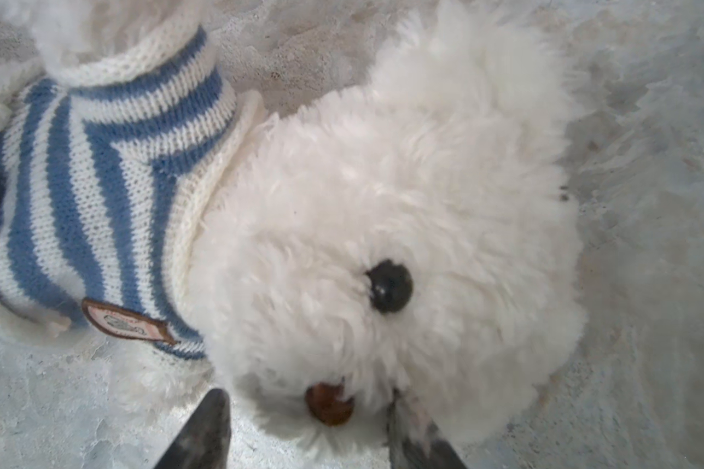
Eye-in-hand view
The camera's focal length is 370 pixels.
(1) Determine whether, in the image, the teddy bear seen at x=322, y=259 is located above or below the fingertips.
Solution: above
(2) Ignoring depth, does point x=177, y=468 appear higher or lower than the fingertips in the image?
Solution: lower
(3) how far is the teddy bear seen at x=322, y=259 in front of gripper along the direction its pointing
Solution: around 1.8 cm
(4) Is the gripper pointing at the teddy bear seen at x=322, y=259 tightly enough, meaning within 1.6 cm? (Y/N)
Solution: N
